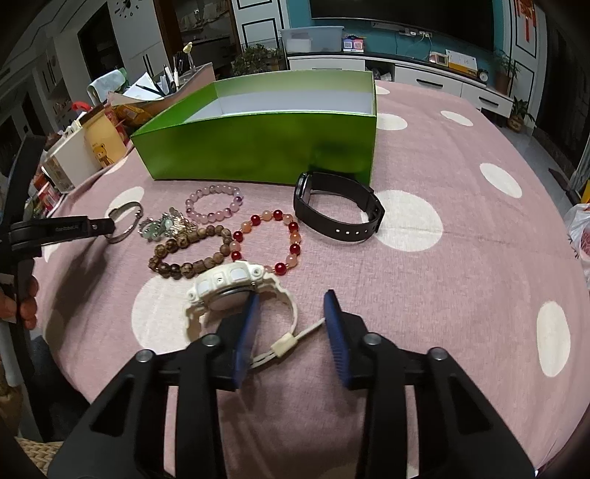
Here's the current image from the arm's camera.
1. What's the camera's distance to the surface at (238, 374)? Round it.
0.07m
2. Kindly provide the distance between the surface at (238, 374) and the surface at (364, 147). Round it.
0.16m
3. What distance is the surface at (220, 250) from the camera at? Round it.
0.17m
